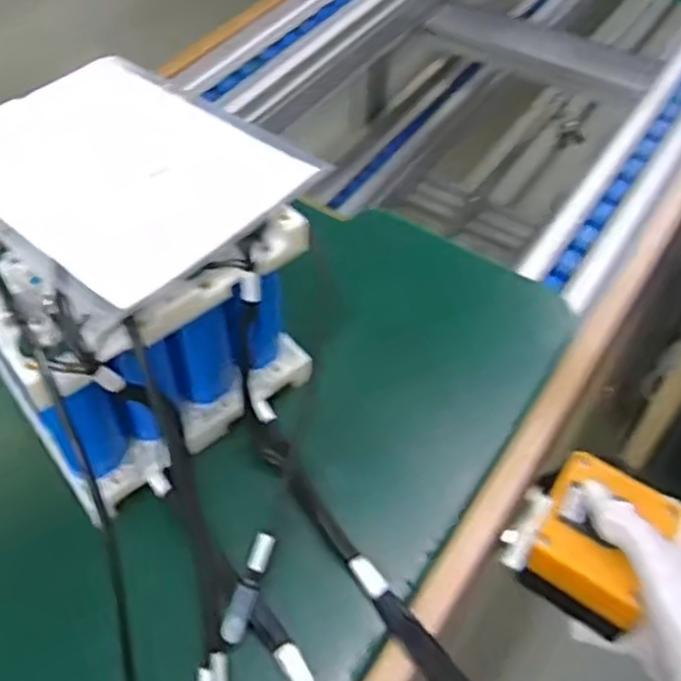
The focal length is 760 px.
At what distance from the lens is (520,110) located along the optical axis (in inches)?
56.17

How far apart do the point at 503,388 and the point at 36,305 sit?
1.080 ft

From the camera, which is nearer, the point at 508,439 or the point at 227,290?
the point at 227,290

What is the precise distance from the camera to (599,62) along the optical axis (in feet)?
3.545

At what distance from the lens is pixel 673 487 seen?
1.218 m

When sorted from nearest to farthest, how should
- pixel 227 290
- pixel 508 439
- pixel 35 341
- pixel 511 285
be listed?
1. pixel 35 341
2. pixel 227 290
3. pixel 508 439
4. pixel 511 285

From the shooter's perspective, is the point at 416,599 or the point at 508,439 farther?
the point at 508,439

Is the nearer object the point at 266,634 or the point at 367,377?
the point at 266,634

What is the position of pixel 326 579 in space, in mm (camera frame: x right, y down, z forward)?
(-11, 137, 474)

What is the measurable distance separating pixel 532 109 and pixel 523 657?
36.75 inches

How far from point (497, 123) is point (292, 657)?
1.202 m

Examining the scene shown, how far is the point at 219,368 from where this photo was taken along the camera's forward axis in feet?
1.641

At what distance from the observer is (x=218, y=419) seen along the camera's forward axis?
0.517 meters

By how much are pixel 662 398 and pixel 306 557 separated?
0.597m

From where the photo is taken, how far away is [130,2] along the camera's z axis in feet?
7.872

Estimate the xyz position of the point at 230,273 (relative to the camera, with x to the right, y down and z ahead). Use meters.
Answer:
(-0.063, -0.039, 0.421)

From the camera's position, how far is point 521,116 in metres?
1.430

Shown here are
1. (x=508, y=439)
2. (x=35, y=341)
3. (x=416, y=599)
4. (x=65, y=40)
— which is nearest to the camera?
(x=35, y=341)

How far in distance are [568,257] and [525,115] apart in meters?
0.856

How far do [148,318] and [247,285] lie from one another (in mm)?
60

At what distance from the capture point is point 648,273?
61.8 cm

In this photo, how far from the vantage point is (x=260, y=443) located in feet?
1.671

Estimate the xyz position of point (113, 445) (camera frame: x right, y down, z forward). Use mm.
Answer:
(-145, 64, 485)
